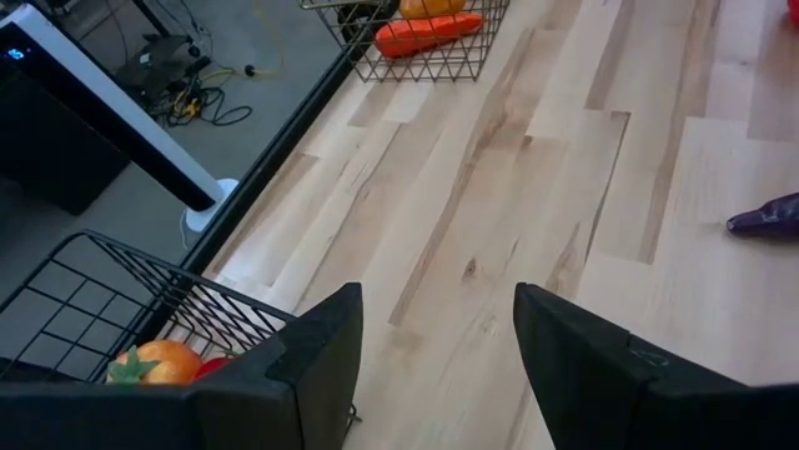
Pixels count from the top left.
Query: To shrink the gap between the fruit at (162,363) and the eggplant at (772,220), which way in the picture should the fruit at (162,363) be slid, right or left?
Result: right
Query: In standard pixel coordinates, does the fruit at (162,363) have a smaller x-coordinate than the eggplant at (772,220)?
Result: yes
